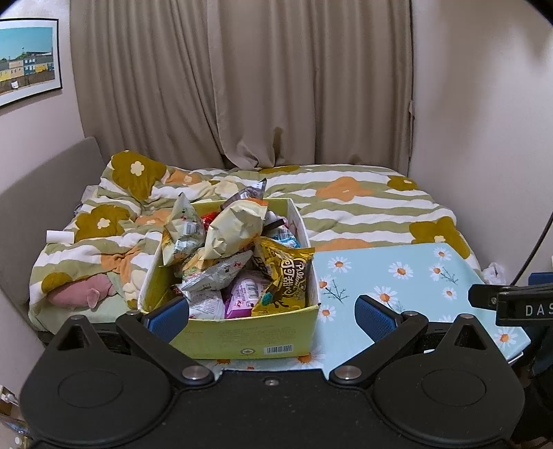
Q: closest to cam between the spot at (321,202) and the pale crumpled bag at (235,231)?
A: The pale crumpled bag at (235,231).
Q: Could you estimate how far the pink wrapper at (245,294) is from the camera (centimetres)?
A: About 36.8 centimetres.
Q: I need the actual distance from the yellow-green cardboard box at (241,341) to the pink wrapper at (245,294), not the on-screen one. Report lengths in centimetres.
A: About 7.1 centimetres.
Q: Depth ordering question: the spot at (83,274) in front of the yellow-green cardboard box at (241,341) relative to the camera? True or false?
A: False.
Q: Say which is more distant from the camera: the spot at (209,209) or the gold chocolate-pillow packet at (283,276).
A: The spot at (209,209).
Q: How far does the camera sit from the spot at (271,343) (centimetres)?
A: About 33.8 centimetres.
